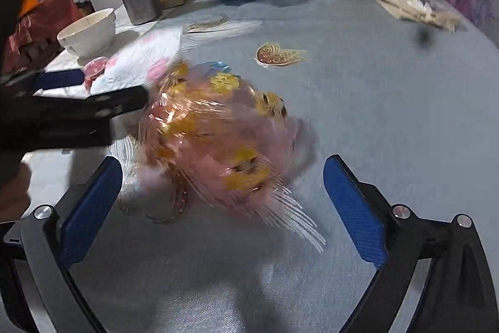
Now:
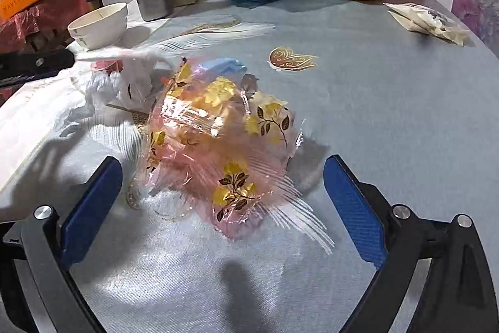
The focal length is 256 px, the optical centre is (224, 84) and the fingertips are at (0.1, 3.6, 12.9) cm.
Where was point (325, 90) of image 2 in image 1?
[314, 84]
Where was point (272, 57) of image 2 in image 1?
[259, 54]
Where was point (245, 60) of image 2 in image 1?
[232, 59]
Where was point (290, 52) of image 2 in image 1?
[277, 47]
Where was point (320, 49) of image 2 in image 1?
[309, 43]
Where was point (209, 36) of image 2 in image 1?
[197, 36]
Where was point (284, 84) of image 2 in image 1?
[271, 80]
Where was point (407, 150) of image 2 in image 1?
[400, 141]
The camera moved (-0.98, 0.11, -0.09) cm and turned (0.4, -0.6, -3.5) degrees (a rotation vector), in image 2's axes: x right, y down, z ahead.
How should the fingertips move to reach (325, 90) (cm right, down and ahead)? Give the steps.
Match in image 1: (314, 84)
Lens distortion: small
Corrected for the turn = (314, 84) rotated by (-0.4, 0.6, 3.5) degrees = (317, 91)
Parallax in x = 317 − 325 = -8 px, too small to triangulate
Depth by eye ≈ 22.8 cm
Right of the camera ≈ 9.5 cm
Down from the camera ≈ 0.6 cm
Offset = (right, down, depth) − fingertips = (9.5, 0.6, 22.8) − (0.1, 3.6, 12.9) = (9.4, -3.0, 9.9) cm
Is that point where the fingertips would close? no
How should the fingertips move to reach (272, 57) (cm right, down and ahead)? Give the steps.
Match in image 1: (259, 54)
Lens distortion: small
Corrected for the turn = (259, 54) rotated by (-0.4, 0.6, 3.5) degrees = (263, 58)
Parallax in x = 263 − 272 = -9 px, too small to triangulate
Depth by eye ≈ 28.9 cm
Right of the camera = (x − centre x) × depth / focal length = (272 − 224) × 28.9 / 256 = 5.4 cm
Down from the camera = (y − centre y) × depth / focal length = (57 − 84) × 28.9 / 256 = -3.0 cm
Offset = (right, down, depth) − fingertips = (5.4, -3.0, 28.9) − (0.1, 3.6, 12.9) = (5.3, -6.6, 16.0) cm
Is that point where the fingertips would close? no
